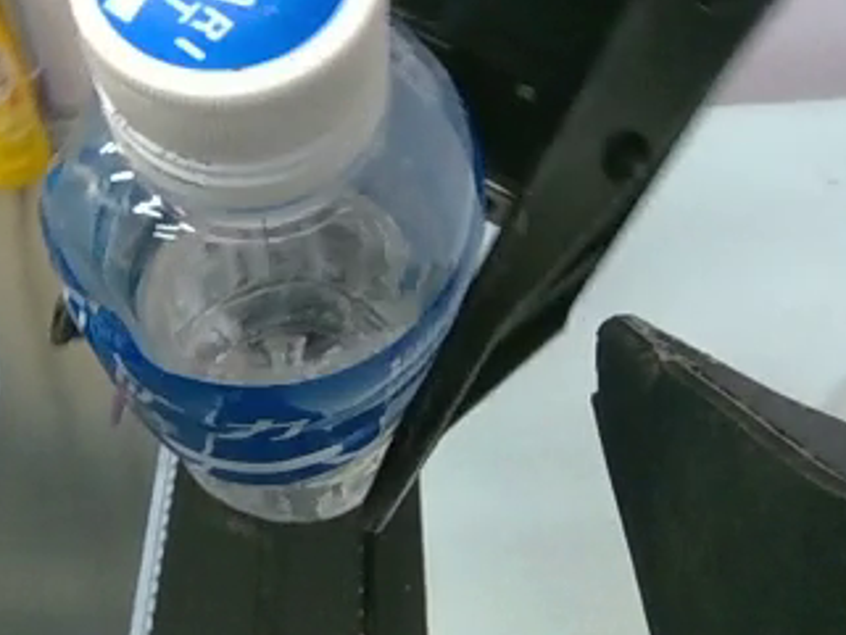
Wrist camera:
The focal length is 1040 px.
Distance from the claw tips to the bottle at (264,212) is estimated at 4.4 cm.
